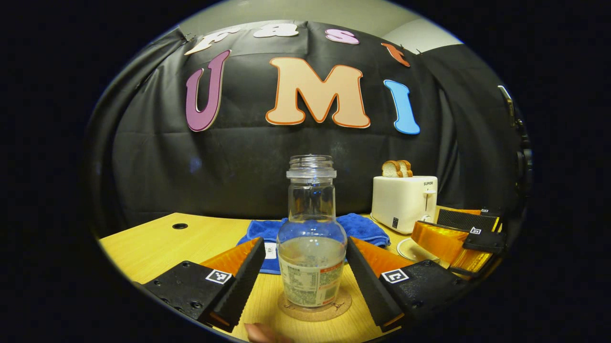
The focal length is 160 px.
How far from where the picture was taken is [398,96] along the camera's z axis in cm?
47.1

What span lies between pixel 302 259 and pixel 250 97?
0.487 meters

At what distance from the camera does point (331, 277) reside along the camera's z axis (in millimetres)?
103

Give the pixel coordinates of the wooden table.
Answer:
(157, 243)

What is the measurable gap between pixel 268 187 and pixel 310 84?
0.401m

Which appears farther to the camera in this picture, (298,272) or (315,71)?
(315,71)

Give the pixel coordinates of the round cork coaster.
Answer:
(316,312)

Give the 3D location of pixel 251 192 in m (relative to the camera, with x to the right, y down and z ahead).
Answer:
(-0.168, 0.064, 0.446)

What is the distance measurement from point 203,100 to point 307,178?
1.736ft

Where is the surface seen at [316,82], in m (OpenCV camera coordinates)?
(0.035, -0.342, 0.415)

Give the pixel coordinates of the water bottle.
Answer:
(311,238)

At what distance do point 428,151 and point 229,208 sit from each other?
2.768ft

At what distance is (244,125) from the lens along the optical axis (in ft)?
1.342

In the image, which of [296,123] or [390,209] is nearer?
[390,209]

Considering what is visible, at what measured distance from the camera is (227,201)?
43.4 centimetres

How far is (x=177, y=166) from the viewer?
391 mm

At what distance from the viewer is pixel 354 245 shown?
0.121 meters

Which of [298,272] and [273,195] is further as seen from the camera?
[273,195]

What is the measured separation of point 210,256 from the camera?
222 millimetres

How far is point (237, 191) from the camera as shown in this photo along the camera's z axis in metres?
0.437

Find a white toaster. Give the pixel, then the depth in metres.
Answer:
[404,202], 0.300 metres

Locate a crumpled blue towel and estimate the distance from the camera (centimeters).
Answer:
[360, 225], 31.6 centimeters
